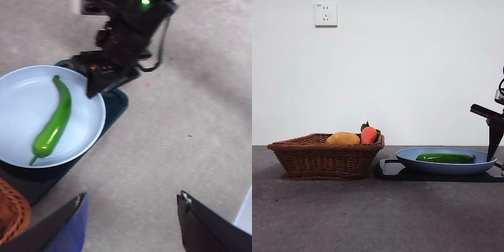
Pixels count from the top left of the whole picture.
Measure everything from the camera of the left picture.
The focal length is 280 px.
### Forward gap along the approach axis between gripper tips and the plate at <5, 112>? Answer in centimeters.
34.2 centimeters

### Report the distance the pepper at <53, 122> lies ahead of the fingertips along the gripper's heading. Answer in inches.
12.6 inches

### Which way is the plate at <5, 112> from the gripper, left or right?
left

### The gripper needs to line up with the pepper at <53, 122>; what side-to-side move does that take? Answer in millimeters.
128 millimeters left

